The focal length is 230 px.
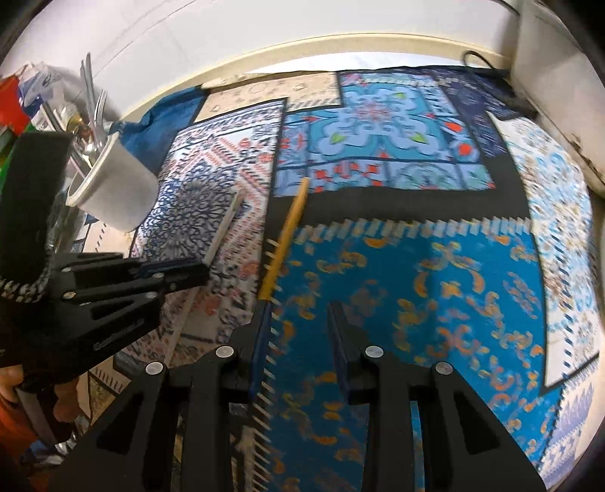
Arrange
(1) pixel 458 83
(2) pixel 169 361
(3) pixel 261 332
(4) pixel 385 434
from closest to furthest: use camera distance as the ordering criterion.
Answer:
(4) pixel 385 434 < (3) pixel 261 332 < (2) pixel 169 361 < (1) pixel 458 83

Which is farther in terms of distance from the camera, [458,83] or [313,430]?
[458,83]

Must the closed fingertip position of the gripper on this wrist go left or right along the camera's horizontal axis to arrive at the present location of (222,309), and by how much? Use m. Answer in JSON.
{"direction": "left", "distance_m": 0.056}

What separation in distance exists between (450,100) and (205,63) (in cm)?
36.6

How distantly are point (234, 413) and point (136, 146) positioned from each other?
43.8 centimetres

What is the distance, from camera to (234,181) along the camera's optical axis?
0.209 m

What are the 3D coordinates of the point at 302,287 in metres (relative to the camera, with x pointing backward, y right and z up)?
(-0.156, 0.005, -0.025)

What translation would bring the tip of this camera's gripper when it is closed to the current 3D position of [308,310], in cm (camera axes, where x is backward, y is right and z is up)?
(-2.0, 0.7, -0.3)

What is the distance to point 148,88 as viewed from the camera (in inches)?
11.77

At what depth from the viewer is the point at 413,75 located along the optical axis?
0.211 m

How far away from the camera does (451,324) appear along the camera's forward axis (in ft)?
0.394

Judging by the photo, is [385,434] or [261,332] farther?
[261,332]

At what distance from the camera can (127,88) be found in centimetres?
28.4

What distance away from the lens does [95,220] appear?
283 millimetres

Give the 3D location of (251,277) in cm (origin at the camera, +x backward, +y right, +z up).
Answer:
(-16.9, -3.3, -2.0)

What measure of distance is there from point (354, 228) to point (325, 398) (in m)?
0.117

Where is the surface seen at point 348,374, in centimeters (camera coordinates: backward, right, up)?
(-7.3, 1.9, -4.4)

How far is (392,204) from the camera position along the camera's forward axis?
15.9cm

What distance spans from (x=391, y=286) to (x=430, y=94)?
0.232 meters

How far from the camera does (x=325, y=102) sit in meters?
0.222

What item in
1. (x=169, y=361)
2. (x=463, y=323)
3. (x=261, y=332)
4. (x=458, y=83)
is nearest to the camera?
(x=261, y=332)

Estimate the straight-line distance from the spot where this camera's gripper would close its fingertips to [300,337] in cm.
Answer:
2.5

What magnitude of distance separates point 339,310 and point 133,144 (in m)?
0.461

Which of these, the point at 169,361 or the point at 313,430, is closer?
the point at 313,430

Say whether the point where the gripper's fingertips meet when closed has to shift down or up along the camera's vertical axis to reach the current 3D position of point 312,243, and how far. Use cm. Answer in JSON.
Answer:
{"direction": "up", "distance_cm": 4.1}

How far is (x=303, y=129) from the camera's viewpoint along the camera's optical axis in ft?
0.695
